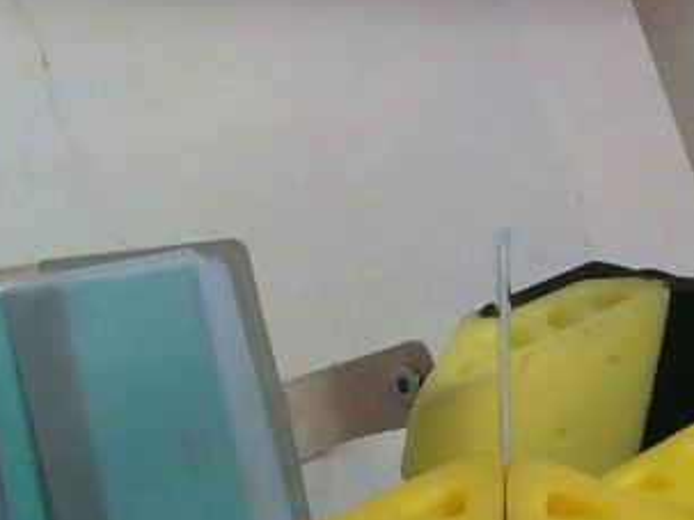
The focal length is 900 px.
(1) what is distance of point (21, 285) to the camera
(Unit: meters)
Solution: 0.199
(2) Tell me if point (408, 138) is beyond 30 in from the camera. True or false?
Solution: False.
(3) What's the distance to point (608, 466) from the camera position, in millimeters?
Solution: 174
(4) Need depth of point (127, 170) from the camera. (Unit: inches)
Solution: 9.3
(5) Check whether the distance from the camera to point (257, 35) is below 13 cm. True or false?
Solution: False.
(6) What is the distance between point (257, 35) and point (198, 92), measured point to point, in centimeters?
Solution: 3.5
